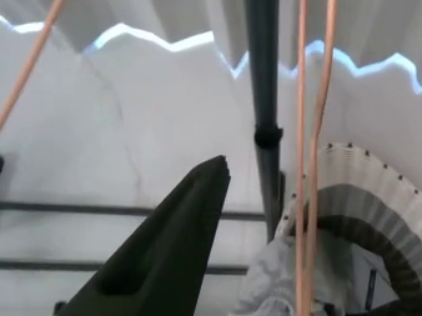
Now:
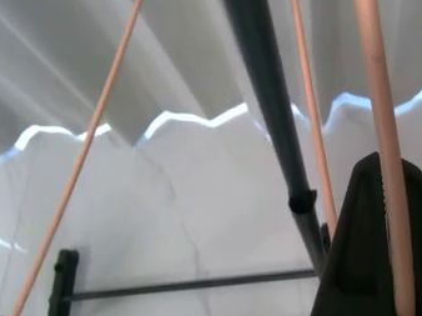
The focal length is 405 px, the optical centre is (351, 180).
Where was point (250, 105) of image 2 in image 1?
[217, 34]
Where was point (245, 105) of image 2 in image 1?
[211, 34]
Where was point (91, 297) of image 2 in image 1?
[14, 209]
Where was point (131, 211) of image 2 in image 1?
[70, 124]
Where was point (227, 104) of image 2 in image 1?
[193, 29]
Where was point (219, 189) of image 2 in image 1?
[171, 117]
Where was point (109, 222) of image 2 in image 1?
[43, 132]
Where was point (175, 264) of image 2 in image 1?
[113, 187]
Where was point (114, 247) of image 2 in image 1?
[46, 160]
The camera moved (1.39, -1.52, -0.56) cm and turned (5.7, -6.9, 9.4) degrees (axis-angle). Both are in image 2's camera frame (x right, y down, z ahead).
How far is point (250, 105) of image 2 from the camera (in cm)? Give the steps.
In image 1: (217, 34)
Lens distortion: small
With the camera's turn undone = (217, 34) rotated by (-5.7, 6.9, -9.4) degrees = (255, 100)
Shift in x = 255 - 250 = 5 px, too small to triangulate
Depth by eye ≈ 124.3 cm
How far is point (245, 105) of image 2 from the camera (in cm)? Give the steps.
In image 1: (211, 34)
Lens distortion: small
With the camera's turn undone = (211, 34) rotated by (-5.7, 6.9, -9.4) degrees = (249, 101)
Shift in x = 249 - 245 = 4 px, too small to triangulate
Depth by eye ≈ 127.4 cm
